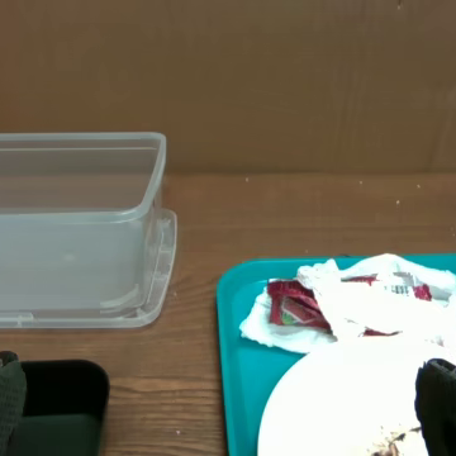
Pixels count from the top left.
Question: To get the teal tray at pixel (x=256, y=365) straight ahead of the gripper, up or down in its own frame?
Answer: down

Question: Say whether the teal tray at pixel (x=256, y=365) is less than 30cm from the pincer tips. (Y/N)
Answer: Y

